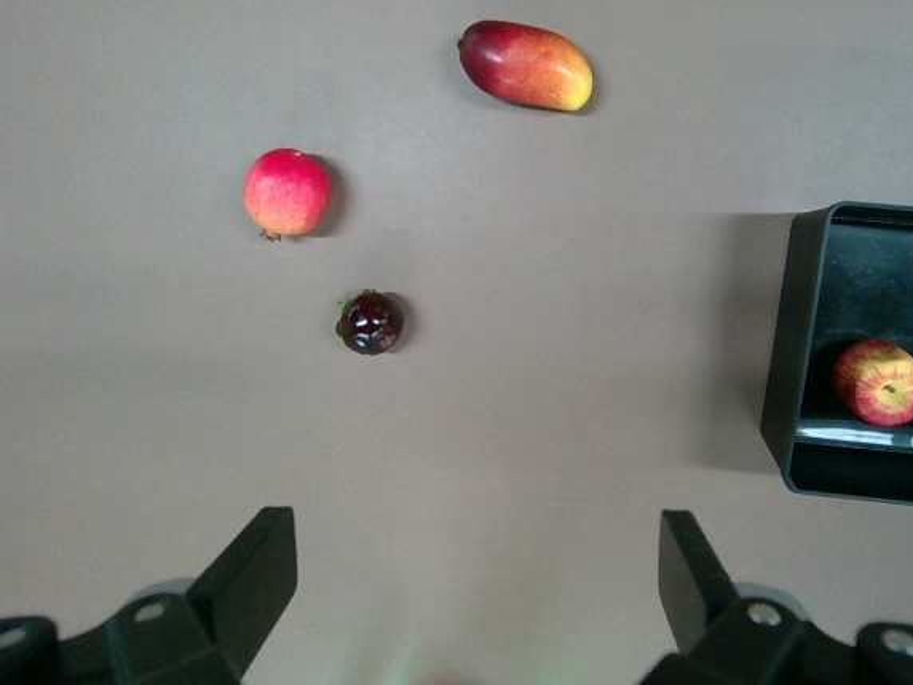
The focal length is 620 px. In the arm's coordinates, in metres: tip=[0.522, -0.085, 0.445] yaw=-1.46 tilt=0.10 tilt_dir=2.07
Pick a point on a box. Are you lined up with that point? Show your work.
Box: at (794, 352)
Going straight down, the gripper lands at: (546, 314)
Gap right in the image ≈ 0.213 m
Gap up in the image ≈ -0.025 m
Image right, in the arm's axes = (cos(yaw), sin(yaw)) = (cos(-1.46), sin(-1.46)) = (0.111, -0.994)
Image up, in the arm's axes = (-sin(yaw), cos(yaw)) = (0.994, 0.111)
Move = gap right * image right + gap up * image up = 0.213 * (0.111, -0.994) + (-0.025) * (0.994, 0.111) = (-0.001, -0.214) m
Target = tip + move = (0.522, -0.085) + (-0.001, -0.214) = (0.521, -0.299) m
Length of the move = sqrt((-0.001)^2 + (-0.214)^2) = 0.214 m
Lined up (within 0.02 m)? 0.214 >= 0.02, so no
